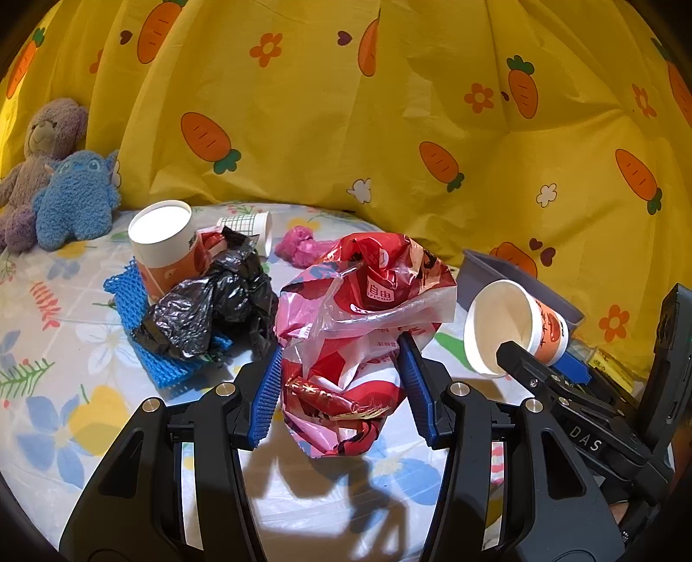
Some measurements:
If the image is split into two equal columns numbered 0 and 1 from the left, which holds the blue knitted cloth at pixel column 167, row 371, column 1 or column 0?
column 0
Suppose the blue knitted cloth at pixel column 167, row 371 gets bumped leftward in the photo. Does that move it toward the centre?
no
